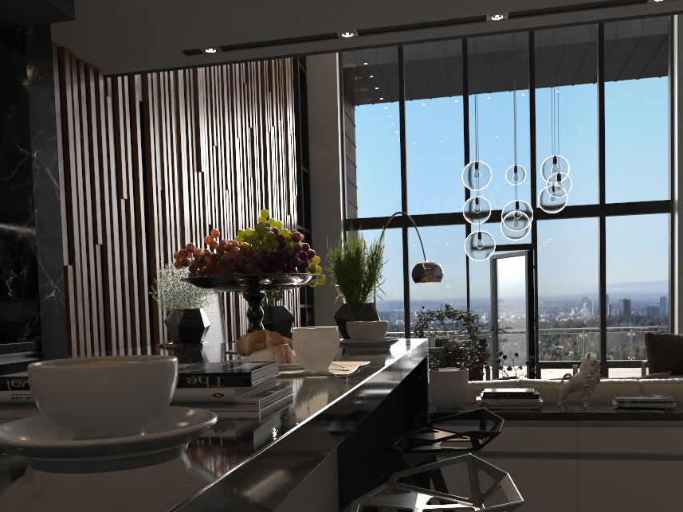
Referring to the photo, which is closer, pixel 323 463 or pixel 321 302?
pixel 323 463

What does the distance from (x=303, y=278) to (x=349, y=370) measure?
609 millimetres

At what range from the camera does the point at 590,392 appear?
3.59 metres

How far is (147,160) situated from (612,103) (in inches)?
273

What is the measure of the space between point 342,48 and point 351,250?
2.17 meters

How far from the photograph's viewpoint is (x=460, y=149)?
9814mm

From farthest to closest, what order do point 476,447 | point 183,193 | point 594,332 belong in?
point 594,332 > point 183,193 > point 476,447

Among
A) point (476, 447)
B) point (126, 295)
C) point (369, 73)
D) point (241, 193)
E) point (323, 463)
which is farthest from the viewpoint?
point (369, 73)

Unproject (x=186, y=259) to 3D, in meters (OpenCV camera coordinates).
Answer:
(-0.38, 0.01, 1.71)

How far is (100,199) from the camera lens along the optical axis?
13.2 ft

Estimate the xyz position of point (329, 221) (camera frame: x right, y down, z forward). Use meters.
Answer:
(-0.17, -0.46, 9.82)

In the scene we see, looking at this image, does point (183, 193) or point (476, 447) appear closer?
point (476, 447)

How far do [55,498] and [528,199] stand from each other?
9643 millimetres

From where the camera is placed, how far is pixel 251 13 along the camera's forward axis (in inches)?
135

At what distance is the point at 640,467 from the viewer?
3376 millimetres

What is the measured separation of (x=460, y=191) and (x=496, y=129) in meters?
0.94

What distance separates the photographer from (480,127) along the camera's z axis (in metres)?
9.78

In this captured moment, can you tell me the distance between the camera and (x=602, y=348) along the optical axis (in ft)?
30.1

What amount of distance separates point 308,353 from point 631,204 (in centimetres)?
903

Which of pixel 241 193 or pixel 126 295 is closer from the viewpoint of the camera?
pixel 126 295

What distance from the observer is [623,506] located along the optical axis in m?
3.38

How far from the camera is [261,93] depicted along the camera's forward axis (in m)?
7.23

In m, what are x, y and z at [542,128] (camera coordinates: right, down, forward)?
(2.66, -1.66, 9.63)
